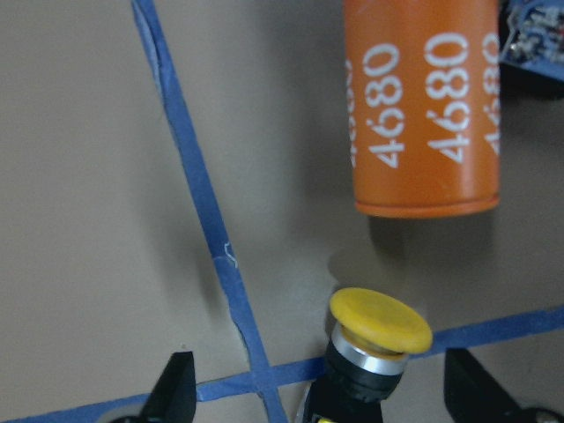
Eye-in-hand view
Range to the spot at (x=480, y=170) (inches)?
Roughly 4.5 inches.
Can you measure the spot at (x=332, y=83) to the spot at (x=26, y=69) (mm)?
128 millimeters
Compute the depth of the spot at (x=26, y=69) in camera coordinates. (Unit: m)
Roughly 0.171 meters from the viewpoint.
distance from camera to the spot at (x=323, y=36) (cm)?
Approximately 15.5 centimeters.
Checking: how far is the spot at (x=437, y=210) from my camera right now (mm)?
114 millimeters or so.
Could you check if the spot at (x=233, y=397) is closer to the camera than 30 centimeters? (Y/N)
Y.
